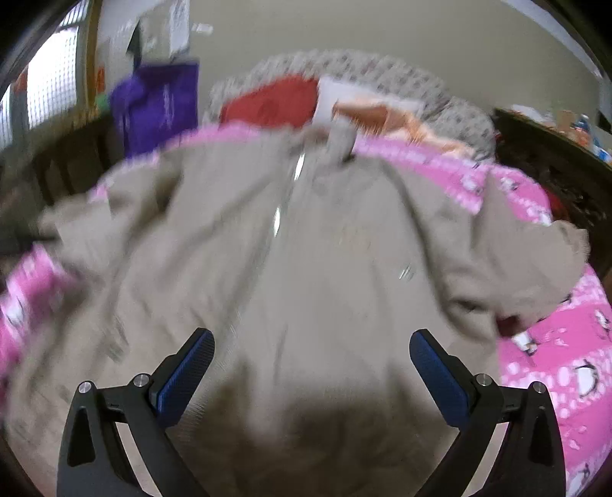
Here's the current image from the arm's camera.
When pixel <303, 142> and pixel <492, 220> are compared by distance to the camera, the closer is pixel <492, 220>.
The camera sees pixel <199, 265> at a depth of 20.3 centimeters.
As the crow flies, pixel <199, 265> to pixel <332, 172> is 18.6 centimeters.
Pixel <277, 161> has a depth from the camera of 29.1 centimeters.
Seen from the camera, pixel <114, 260> lies at a depth of 19.2 centimeters.
The distance separating pixel <303, 142> and pixel <190, 241> is roughly 22.2 centimeters.
A string stretched from pixel <114, 260> to pixel <492, 220> would measure 41.1 centimeters.
